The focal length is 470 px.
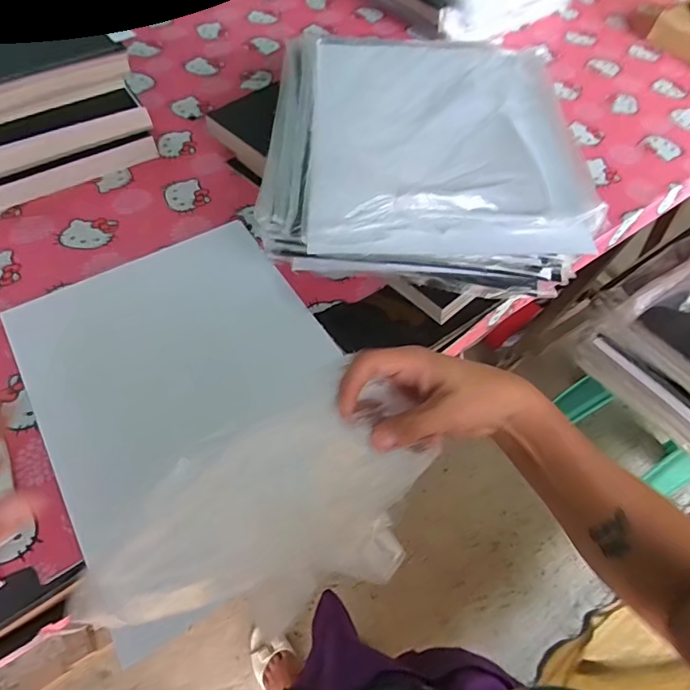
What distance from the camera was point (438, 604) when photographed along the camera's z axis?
1.311 metres

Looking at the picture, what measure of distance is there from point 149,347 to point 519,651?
129.1cm

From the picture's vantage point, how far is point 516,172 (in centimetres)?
71.2

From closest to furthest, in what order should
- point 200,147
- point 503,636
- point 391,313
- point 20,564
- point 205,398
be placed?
point 20,564, point 205,398, point 391,313, point 200,147, point 503,636

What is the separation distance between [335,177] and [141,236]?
35.0 cm

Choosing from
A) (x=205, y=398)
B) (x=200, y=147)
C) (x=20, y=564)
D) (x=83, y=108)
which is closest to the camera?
(x=20, y=564)

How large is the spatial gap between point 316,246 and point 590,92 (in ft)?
3.055

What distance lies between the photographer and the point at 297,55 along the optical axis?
87.5 cm

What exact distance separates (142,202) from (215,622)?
1064mm

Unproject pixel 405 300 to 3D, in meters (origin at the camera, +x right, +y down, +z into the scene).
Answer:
(0.094, -0.069, 0.740)

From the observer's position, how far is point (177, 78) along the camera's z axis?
109.5cm

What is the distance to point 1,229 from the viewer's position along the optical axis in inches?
31.52

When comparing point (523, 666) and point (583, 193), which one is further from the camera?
point (523, 666)

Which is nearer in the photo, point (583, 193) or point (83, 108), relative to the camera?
point (583, 193)

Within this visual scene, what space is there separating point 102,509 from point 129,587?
0.210 m

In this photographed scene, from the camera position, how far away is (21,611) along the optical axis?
0.506m

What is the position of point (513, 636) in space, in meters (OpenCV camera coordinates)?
(0.466, 0.803, 1.307)

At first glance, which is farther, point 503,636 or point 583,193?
point 503,636

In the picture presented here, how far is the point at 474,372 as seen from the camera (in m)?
0.340

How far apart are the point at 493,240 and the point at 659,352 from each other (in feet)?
1.687

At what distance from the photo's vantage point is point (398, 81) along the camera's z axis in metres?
0.862

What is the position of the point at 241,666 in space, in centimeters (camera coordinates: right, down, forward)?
(-26.8, 83.3, 123.0)

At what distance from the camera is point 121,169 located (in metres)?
0.891
